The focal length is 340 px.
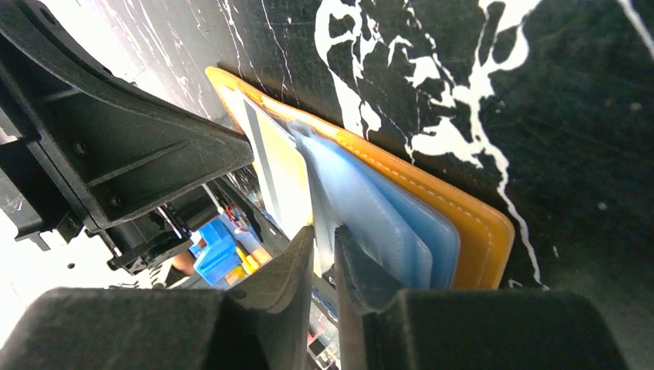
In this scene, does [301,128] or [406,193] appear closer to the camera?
[406,193]

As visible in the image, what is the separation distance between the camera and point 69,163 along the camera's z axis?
0.14 meters

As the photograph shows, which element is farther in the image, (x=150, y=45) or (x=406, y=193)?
(x=150, y=45)

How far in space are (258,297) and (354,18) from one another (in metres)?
0.07

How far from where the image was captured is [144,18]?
223 millimetres

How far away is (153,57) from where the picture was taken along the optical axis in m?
0.28

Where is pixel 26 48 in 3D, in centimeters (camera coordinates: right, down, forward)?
(-11.4, -5.3, 12.5)

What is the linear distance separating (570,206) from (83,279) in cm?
43.5

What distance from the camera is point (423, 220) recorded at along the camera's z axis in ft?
0.28

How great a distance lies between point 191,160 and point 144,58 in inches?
8.29

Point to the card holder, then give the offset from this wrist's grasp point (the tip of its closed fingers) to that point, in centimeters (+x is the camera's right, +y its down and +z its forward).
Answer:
[479, 231], offset (3.7, -0.9, -7.2)

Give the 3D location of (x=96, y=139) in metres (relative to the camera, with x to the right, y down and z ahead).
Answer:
(-0.108, -0.023, 0.154)

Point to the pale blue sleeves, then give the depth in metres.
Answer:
(379,208), 0.093 metres

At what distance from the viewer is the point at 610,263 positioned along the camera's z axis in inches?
2.40

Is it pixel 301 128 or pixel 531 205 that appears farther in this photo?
pixel 301 128

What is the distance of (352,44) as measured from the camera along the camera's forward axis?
0.08 metres

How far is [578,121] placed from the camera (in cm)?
5.1

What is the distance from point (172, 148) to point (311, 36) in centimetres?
10.9

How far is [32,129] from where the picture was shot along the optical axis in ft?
0.44
